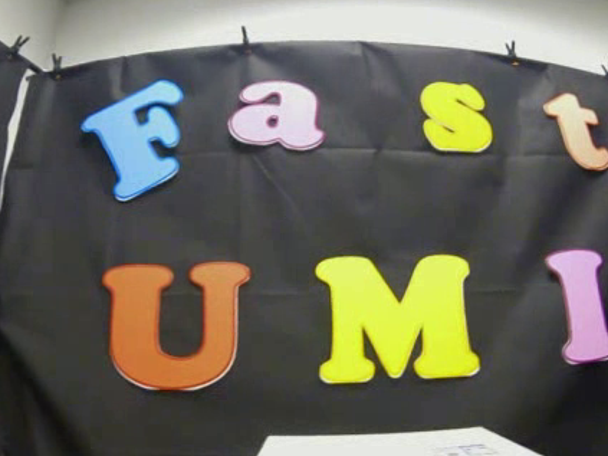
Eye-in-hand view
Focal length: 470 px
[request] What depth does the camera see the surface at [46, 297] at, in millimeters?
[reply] The camera is 917 millimeters from the surface at [46, 297].
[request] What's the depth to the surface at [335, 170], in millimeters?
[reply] Depth: 1072 millimeters.
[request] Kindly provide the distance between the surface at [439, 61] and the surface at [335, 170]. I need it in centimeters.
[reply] Approximately 53.7 centimeters.
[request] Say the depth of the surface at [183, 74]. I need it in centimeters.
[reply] I'd say 118.2 centimeters.
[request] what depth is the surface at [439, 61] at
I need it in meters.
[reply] Depth: 1.217 meters.
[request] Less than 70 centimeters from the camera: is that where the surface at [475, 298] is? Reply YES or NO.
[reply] NO
